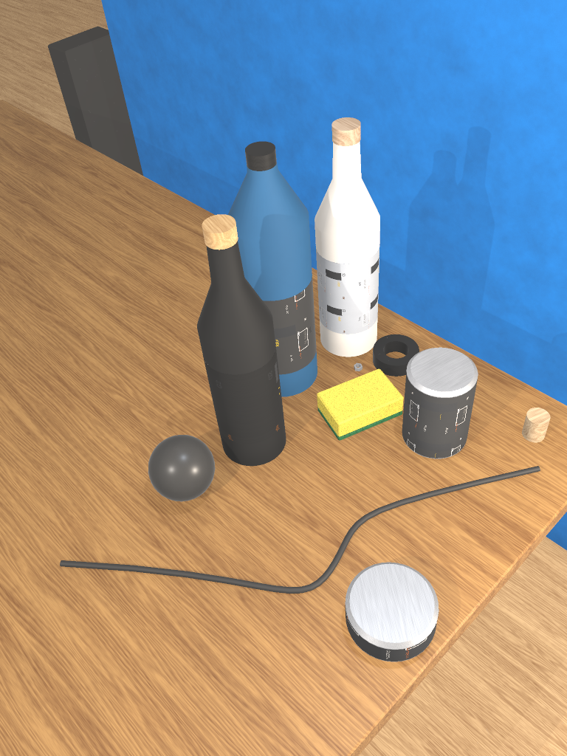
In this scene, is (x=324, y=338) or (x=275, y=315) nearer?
(x=275, y=315)

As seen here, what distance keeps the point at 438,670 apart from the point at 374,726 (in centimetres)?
82.0

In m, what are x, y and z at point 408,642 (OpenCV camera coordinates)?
(0.110, 0.232, 0.616)

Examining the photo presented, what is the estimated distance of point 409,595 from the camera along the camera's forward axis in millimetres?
645

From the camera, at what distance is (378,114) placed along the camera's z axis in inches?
48.01

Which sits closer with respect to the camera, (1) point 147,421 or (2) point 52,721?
(2) point 52,721

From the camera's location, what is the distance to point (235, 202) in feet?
2.381

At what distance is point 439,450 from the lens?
0.779 metres

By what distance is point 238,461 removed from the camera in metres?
0.808

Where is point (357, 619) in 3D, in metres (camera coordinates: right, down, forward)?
(0.067, 0.217, 0.633)

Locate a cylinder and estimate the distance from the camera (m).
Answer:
(536,424), 0.779 m

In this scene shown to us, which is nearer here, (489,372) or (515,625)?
(489,372)

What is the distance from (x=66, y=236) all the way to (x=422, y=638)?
870 mm

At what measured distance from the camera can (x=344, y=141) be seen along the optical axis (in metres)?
0.730

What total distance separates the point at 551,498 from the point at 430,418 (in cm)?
15.5

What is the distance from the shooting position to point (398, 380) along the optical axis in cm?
88.4

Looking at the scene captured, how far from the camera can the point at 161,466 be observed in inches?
28.94

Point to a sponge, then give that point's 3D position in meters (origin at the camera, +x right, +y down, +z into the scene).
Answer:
(359, 404), at (0.089, 0.031, 0.819)

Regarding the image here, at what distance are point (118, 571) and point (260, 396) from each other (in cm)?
23.2
